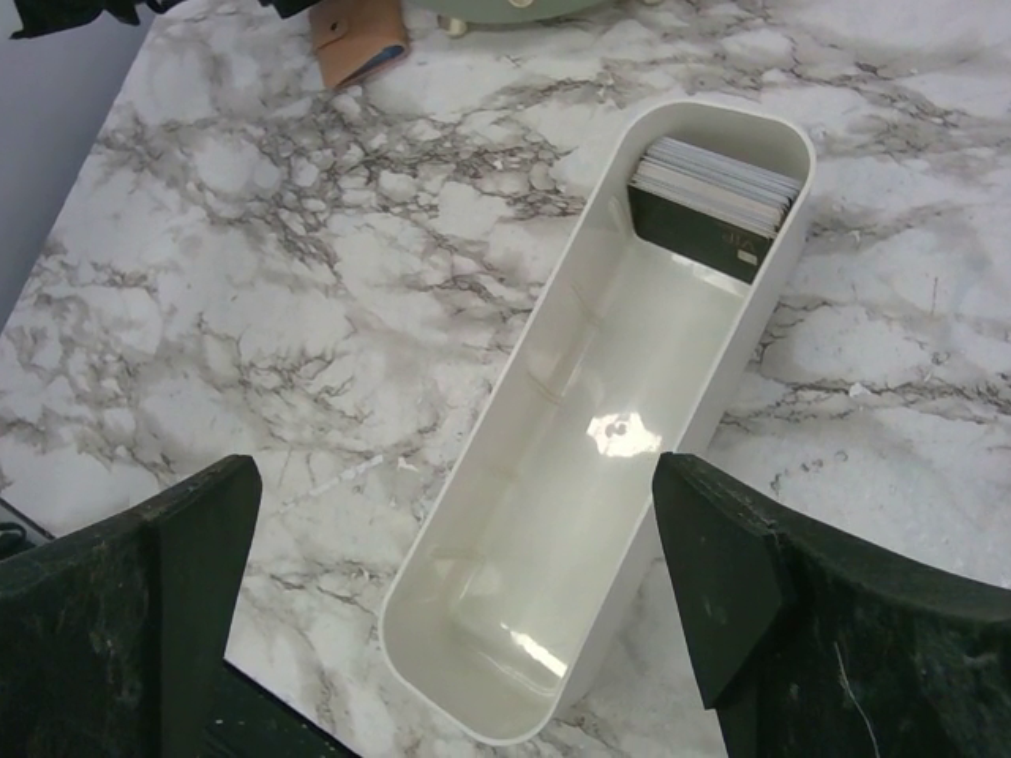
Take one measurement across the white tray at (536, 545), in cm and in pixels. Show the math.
Actual span ~ 33.9 cm
Opposite edges: (449, 717), (757, 114)
Apparent span = sqrt((757 - 449)**2 + (717 - 114)**2) = 677 px
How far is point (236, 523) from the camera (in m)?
0.133
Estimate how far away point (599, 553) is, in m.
0.397
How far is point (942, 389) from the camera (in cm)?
35.2
